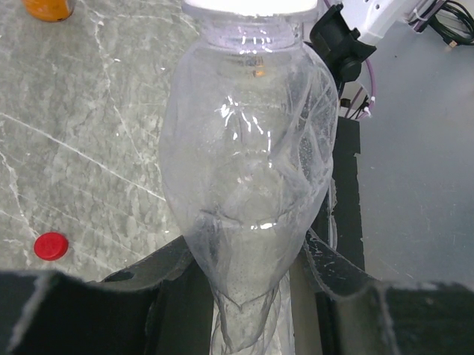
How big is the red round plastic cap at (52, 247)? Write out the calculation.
True size ≈ 3.3 cm
Endpoints: (40, 236), (61, 256)
Size in the image = √((61 − 40)² + (256 − 236)²) = 29 px
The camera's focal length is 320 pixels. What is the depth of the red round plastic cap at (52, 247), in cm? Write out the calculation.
Distance = focal length × true size / size in the image = 320 × 3.3 / 29 = 36.4 cm
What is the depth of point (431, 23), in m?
0.75
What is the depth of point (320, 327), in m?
0.06
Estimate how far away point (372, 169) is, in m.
0.55
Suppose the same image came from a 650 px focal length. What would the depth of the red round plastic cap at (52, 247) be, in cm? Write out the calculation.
Distance = focal length × true size / size in the image = 650 × 3.3 / 29 = 74.0 cm
